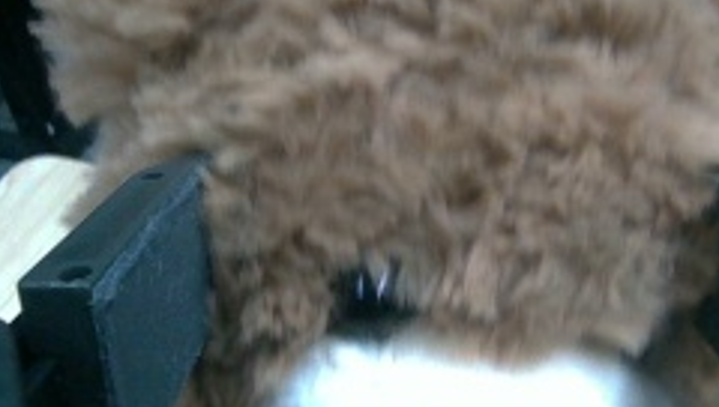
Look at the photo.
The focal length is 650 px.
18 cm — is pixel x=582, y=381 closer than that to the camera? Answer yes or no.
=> Yes.
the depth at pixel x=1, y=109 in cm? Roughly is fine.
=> The depth is 149 cm.
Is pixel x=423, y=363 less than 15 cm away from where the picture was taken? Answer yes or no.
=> Yes.
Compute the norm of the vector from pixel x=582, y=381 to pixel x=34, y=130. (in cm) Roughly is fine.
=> Approximately 145 cm.
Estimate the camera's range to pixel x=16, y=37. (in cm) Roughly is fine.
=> Depth: 117 cm.
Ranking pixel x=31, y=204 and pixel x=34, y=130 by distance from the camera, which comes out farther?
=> The farther one is pixel x=34, y=130.
